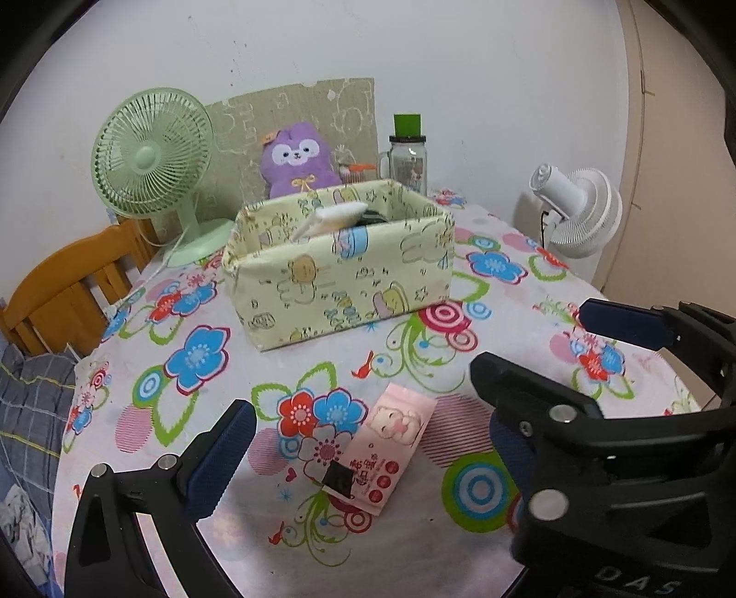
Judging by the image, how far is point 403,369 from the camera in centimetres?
23.1

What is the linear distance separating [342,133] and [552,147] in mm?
673

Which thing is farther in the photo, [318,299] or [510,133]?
[510,133]

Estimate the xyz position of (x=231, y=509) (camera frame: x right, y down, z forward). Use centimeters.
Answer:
(-9.5, 12.8, 14.5)

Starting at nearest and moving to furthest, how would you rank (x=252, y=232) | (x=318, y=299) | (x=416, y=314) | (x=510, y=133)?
1. (x=318, y=299)
2. (x=416, y=314)
3. (x=252, y=232)
4. (x=510, y=133)

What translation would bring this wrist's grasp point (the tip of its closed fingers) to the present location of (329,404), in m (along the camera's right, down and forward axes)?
(-0.032, 0.029, 0.080)

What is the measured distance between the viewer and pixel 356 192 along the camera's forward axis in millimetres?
327

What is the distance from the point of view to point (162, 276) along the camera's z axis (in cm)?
40.4

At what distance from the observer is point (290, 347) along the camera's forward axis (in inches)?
10.17

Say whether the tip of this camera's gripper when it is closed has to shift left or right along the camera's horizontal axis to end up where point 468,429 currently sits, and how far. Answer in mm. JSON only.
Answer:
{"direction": "right", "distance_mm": 70}

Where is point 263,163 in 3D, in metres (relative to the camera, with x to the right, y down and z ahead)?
(-0.211, -0.309, 0.464)

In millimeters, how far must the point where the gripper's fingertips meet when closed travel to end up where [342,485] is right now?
75

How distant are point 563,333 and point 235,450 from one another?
0.973 ft

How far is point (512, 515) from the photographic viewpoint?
13.2 centimetres

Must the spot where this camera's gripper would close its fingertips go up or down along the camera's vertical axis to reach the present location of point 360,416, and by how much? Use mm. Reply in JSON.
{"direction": "down", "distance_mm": 35}

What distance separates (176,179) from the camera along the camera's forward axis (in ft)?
1.035

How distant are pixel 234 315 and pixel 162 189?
0.828 feet

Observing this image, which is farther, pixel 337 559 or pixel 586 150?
pixel 586 150

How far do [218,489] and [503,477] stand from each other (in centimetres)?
16.9

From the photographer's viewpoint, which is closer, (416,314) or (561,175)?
(416,314)

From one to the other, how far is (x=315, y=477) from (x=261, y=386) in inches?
3.78

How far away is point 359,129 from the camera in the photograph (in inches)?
20.82

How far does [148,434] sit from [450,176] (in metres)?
0.790

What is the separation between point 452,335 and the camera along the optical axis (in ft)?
0.841

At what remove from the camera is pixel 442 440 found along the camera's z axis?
181mm

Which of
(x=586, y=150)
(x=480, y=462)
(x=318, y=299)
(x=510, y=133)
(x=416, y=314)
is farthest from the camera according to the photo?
(x=586, y=150)

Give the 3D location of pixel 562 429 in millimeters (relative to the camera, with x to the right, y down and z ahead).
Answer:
(44, 25, 50)
